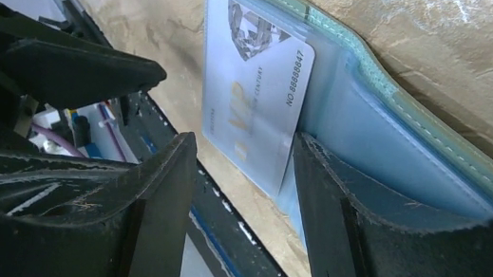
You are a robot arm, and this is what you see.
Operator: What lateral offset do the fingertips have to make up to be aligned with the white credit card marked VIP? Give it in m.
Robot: 0.006 m to the right.
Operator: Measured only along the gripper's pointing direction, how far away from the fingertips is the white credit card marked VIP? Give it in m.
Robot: 0.018 m.
